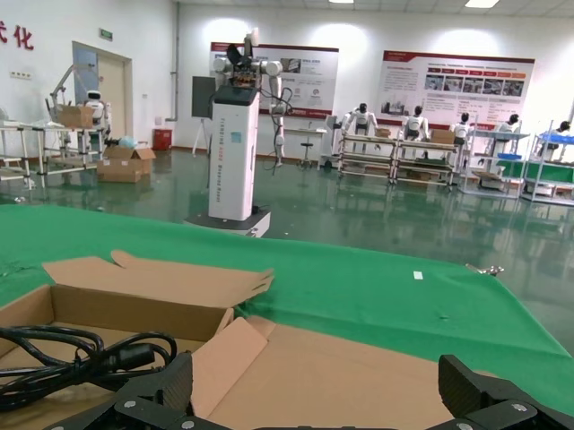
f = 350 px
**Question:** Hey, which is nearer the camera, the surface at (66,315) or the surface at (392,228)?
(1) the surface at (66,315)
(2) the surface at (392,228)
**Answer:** (1)

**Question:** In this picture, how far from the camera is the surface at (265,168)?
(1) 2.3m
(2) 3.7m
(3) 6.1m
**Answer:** (3)

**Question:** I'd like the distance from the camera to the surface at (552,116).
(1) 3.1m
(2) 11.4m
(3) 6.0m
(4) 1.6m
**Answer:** (3)

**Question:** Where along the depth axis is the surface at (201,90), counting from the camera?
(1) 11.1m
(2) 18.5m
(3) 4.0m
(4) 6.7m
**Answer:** (4)

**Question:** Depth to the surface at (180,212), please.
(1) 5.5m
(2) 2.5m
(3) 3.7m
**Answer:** (3)

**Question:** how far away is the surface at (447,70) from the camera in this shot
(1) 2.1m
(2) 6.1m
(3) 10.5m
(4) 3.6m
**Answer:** (2)

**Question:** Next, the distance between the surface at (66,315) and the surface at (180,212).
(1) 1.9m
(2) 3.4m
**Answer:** (2)

